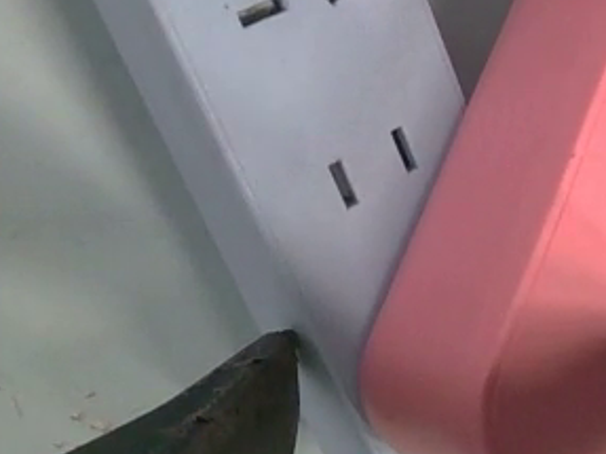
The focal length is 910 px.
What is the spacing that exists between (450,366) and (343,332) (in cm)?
2.3

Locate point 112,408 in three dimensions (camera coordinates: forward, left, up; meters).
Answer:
(0.180, 0.034, -0.034)

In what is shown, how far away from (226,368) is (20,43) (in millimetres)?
70

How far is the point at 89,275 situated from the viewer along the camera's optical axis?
0.571 ft

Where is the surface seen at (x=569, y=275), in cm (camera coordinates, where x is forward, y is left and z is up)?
(12.8, -3.9, -0.7)

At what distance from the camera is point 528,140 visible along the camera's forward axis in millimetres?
135

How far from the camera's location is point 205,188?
14.8cm

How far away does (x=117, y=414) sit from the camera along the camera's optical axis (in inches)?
7.08

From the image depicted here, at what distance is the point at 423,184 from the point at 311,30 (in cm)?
3.1

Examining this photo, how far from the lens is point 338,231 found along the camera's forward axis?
0.14 meters

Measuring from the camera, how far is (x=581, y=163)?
5.07 inches

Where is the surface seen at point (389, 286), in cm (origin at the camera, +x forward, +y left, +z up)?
(14.7, -1.4, -1.0)

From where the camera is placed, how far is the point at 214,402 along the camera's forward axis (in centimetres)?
11.5

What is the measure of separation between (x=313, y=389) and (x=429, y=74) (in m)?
0.06

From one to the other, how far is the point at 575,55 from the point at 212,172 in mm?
58

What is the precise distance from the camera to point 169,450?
3.91 inches

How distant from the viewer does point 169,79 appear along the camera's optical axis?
0.14 metres
